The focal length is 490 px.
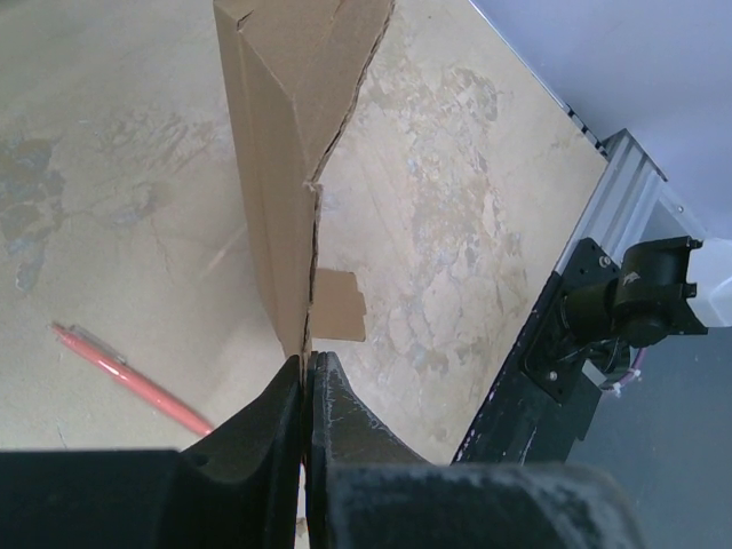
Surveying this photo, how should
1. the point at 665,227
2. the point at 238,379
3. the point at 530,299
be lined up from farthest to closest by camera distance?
the point at 665,227, the point at 530,299, the point at 238,379

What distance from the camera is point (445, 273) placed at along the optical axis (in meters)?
0.508

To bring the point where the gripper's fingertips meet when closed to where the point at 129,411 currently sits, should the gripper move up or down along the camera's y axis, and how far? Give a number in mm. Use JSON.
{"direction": "down", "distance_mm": 74}

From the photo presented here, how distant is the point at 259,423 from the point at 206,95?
404mm

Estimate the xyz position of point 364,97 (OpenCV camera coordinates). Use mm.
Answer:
(-2, -182, 508)

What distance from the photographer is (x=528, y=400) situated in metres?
0.517

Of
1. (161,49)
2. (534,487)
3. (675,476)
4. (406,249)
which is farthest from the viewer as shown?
(675,476)

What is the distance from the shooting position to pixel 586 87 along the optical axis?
677 mm

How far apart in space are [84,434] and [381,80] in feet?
1.404

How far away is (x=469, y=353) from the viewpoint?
0.500m

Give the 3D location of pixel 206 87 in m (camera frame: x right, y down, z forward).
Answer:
(-0.142, -0.166, 0.429)

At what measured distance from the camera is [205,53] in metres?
0.435

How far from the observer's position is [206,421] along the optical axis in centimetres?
36.8

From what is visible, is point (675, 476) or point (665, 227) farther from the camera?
point (665, 227)

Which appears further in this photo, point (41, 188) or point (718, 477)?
point (718, 477)

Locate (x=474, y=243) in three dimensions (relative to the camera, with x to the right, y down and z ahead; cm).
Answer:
(11.5, -3.4, 53.6)

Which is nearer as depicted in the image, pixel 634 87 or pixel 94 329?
pixel 94 329

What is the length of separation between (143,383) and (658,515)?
0.572m

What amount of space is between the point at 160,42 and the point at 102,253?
19.5cm

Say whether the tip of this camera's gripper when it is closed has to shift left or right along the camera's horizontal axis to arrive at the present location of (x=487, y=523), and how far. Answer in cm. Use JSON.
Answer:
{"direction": "right", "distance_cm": 2.3}

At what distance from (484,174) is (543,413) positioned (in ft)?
0.877

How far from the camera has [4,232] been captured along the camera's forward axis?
0.332 meters

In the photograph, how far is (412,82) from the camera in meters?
0.543

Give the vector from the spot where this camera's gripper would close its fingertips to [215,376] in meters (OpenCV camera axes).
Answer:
(-0.103, 0.055, 0.232)

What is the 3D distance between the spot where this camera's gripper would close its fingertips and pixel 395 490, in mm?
117

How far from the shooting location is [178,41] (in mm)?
426

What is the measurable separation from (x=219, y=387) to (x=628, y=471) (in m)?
0.466
